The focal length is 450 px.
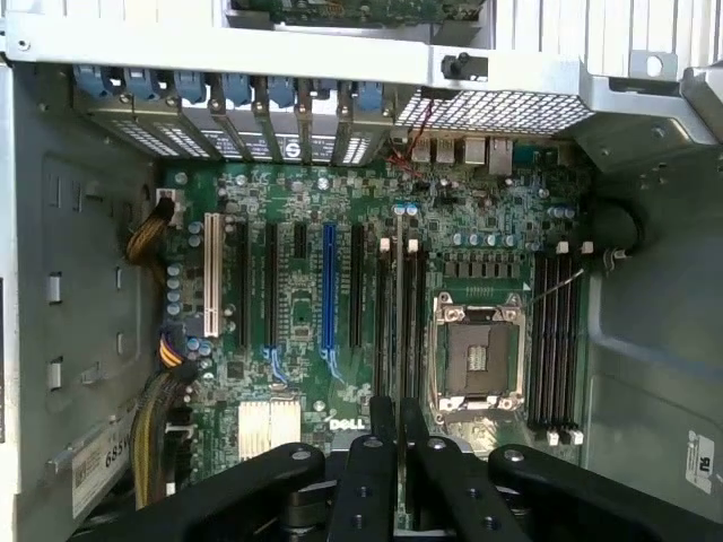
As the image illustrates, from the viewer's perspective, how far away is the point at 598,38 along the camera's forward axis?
365mm

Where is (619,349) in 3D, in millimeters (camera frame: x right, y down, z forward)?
(188, 53, 320)

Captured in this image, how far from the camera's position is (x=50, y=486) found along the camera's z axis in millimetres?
194

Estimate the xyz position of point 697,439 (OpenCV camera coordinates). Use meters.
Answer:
(0.193, 0.094, 0.251)

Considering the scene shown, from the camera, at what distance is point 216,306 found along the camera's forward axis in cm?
30.7

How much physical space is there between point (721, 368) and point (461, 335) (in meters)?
0.156

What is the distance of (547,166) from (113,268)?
30.9cm

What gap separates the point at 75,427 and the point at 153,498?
65 millimetres

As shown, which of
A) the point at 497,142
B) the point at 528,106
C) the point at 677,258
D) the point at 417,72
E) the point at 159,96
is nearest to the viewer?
the point at 417,72

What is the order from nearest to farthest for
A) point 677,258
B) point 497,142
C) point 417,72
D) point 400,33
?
point 417,72, point 677,258, point 497,142, point 400,33

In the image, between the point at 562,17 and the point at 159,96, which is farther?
the point at 562,17

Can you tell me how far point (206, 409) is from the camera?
325mm

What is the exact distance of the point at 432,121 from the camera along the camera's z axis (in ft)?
0.915

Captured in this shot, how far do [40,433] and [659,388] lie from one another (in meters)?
0.340

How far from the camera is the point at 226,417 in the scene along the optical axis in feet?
1.072

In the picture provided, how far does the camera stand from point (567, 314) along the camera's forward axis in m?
0.348

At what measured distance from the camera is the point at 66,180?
7.91 inches

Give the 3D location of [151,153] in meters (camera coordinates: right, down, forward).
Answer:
(-0.138, -0.082, 0.292)

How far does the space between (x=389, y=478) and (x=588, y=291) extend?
1.031 feet

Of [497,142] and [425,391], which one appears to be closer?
[497,142]

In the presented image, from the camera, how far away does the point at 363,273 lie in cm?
32.9

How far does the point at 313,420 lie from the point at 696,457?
242mm

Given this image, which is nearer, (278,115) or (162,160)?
(278,115)
